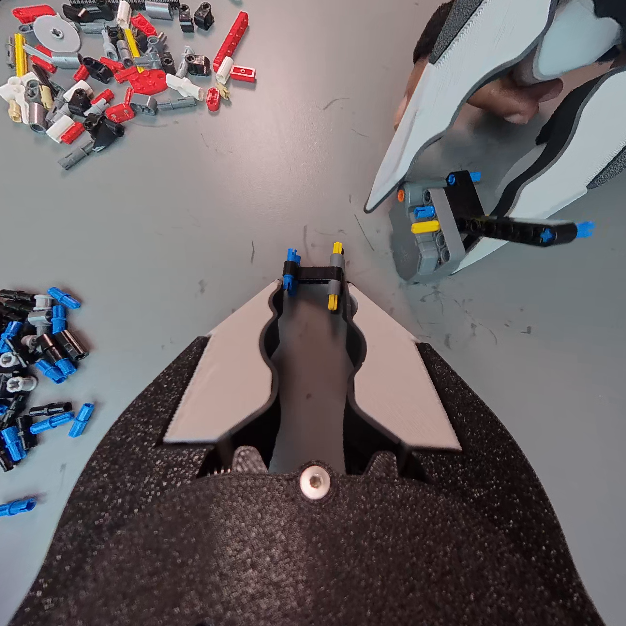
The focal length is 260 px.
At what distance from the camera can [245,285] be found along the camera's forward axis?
0.154 m

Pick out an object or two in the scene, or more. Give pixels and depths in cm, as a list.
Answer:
- grey table [237, 203]: 16.5 cm
- long red beam [232, 40]: 18.3 cm
- small sub-assembly [313, 271]: 14.6 cm

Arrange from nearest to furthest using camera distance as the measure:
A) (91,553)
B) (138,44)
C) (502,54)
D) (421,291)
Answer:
(91,553) < (502,54) < (421,291) < (138,44)

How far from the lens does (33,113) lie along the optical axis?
0.524 feet

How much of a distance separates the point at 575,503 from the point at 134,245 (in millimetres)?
281

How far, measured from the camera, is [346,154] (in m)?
0.178

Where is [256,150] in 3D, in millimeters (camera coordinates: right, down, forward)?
(-38, -108, 174)

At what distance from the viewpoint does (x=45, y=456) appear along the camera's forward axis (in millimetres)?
128

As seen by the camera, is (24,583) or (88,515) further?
(24,583)

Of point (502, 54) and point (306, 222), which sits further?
point (306, 222)

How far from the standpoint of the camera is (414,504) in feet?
0.159

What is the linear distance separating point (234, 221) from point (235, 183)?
0.027m

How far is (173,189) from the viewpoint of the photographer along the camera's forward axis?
0.164 meters

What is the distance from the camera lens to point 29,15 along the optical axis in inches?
6.89

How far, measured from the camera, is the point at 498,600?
39mm

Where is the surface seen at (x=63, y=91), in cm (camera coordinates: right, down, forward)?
(-16.0, -14.2, 16.9)

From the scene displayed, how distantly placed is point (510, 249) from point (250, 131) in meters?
0.188

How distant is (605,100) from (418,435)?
0.487 ft
